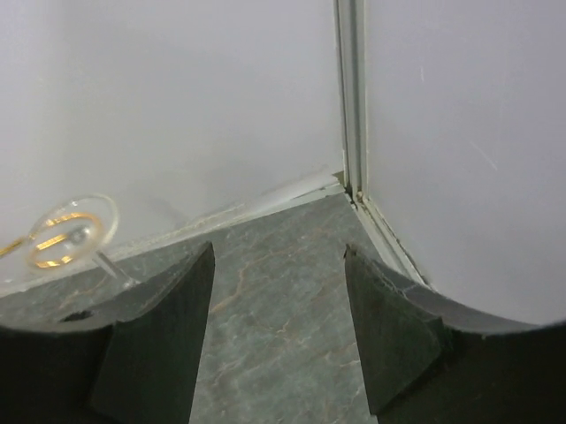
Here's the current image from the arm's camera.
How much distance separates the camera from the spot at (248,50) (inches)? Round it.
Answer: 18 in
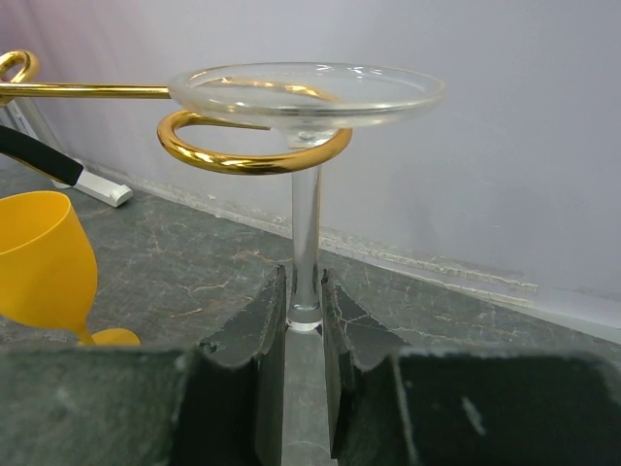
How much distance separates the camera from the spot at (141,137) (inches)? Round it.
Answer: 22 in
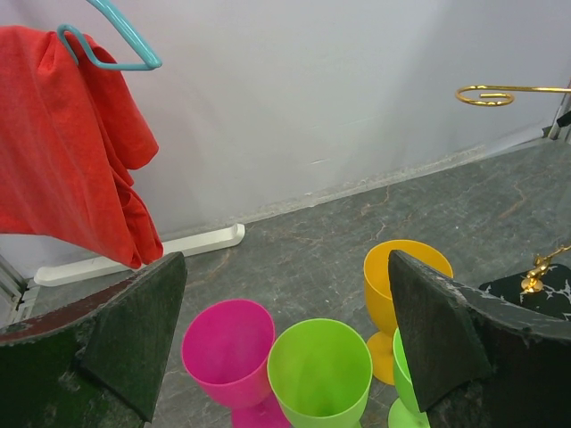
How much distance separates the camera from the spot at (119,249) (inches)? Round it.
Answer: 14 in
